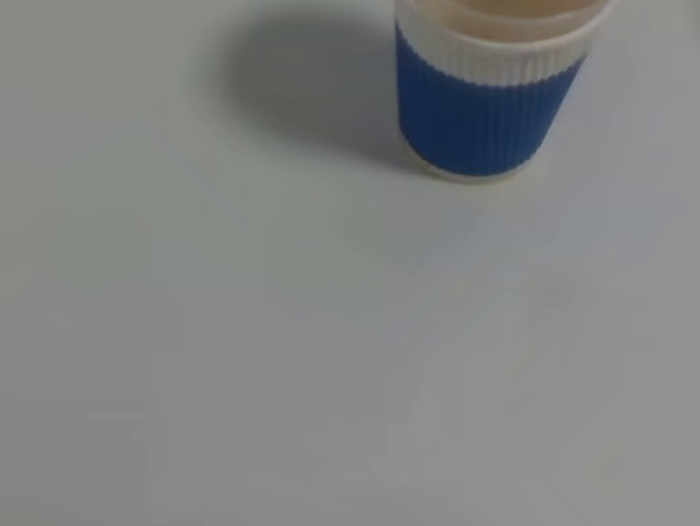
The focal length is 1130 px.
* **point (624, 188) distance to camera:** 0.270 m
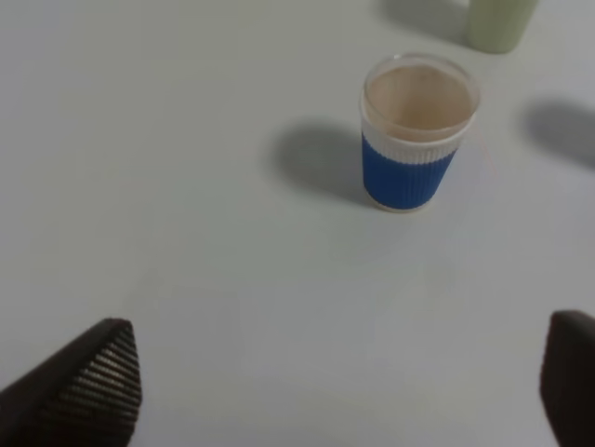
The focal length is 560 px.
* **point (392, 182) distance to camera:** 0.247 m
